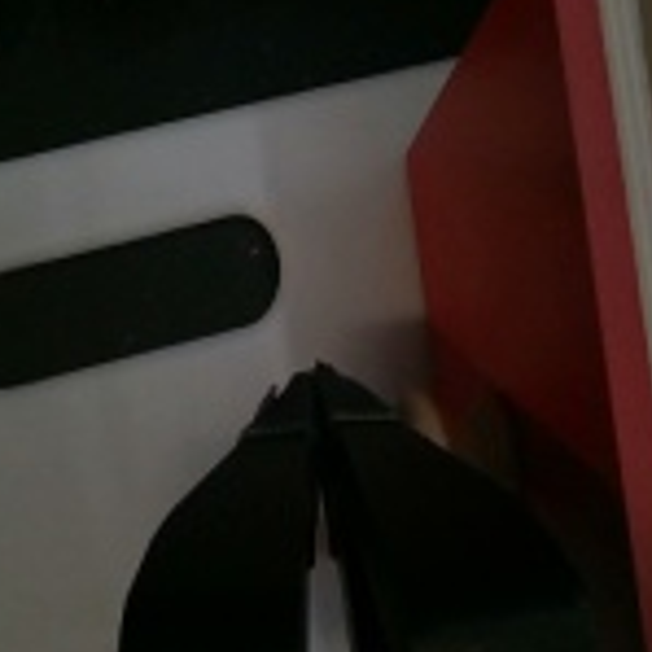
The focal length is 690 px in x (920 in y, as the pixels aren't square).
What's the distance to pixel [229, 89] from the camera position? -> 18.0 cm.
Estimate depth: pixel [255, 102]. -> 18.1 cm.
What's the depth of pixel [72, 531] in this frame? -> 16.7 cm.
